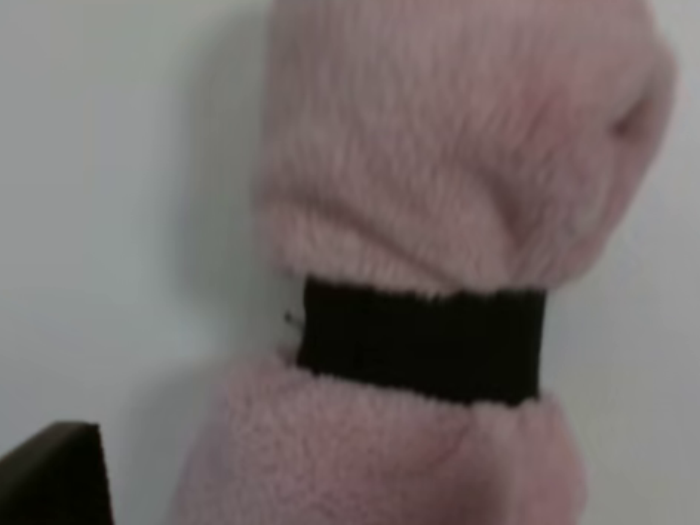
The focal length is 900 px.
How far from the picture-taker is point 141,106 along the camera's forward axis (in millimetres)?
198

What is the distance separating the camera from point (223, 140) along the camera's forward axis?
0.197 m

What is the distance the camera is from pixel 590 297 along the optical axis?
0.191m

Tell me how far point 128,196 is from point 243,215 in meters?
0.025

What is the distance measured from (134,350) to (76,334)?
0.51 inches

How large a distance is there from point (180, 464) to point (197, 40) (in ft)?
0.304

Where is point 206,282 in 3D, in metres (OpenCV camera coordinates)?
(-0.031, 0.004, 0.197)

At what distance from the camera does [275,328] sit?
0.198 metres

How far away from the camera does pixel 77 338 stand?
7.81 inches

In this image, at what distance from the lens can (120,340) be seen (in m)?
0.198

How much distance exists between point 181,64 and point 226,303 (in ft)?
0.173

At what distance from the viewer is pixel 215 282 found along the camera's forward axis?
19.7cm

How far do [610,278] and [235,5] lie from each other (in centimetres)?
10.0

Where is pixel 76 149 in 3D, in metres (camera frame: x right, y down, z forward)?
(-0.059, -0.025, 0.199)

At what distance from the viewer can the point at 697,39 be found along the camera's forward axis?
19.0 centimetres

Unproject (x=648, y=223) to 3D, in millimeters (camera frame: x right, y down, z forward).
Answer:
(64, -8, 190)

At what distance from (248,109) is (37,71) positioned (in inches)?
1.83

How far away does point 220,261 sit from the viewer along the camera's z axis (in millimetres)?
197
